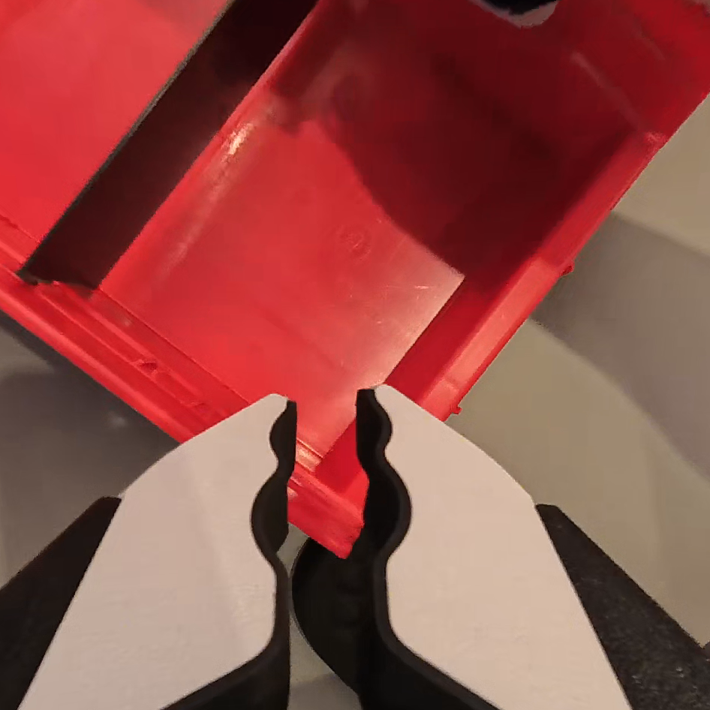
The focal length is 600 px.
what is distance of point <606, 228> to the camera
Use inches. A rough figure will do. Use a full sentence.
From the lens, point <606, 228> is about 12 in away.

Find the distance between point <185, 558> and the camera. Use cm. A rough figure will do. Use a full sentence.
Measured from the camera, point <185, 558> is 8 cm away.

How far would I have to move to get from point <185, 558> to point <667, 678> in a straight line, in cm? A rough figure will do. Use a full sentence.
Between point <185, 558> and point <667, 678>, the distance is 6 cm.

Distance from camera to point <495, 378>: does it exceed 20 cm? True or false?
true

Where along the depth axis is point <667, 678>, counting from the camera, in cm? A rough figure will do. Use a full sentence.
The depth of point <667, 678> is 7 cm.

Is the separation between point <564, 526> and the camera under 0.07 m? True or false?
false

